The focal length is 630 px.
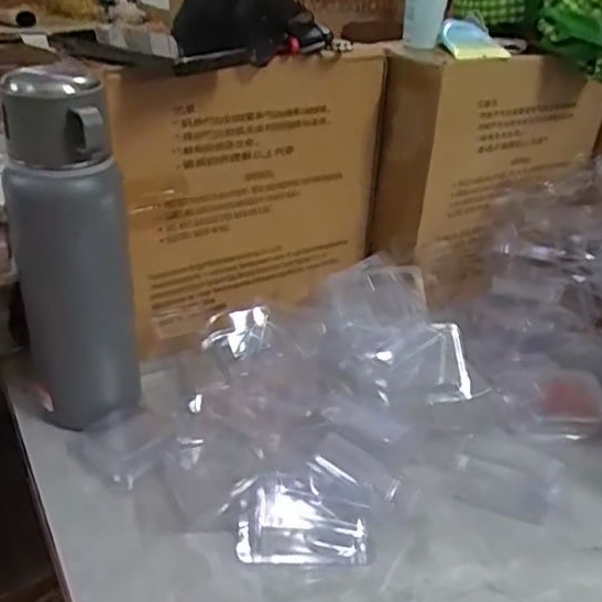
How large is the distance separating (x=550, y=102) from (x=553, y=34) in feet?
0.29

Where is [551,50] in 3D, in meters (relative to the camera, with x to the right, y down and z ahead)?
(0.253, -0.253, 0.642)

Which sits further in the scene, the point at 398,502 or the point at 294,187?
the point at 294,187

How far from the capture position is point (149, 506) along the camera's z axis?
464 millimetres

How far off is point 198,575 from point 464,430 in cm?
24.9

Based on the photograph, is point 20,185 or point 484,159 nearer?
point 20,185

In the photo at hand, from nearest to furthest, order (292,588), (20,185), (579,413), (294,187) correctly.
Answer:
(292,588) → (20,185) → (579,413) → (294,187)

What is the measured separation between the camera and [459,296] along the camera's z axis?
0.74 meters

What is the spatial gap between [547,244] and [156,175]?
1.328ft

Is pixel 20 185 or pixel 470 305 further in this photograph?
pixel 470 305

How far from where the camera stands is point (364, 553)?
42.6cm

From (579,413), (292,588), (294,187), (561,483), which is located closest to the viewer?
(292,588)

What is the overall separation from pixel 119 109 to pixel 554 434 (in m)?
0.45

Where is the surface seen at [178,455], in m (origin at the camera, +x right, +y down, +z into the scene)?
(-0.094, 0.119, 0.481)

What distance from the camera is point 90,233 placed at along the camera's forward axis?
19.33 inches

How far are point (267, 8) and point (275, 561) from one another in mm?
438

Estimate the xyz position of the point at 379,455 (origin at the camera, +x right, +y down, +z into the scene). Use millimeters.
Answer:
(62, 122, 497)

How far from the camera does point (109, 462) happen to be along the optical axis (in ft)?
1.64

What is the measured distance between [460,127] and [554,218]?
144mm

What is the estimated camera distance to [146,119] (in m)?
0.53

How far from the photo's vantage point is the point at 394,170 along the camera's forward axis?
0.67 metres

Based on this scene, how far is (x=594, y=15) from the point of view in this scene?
0.61m

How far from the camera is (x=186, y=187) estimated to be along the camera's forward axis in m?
0.57
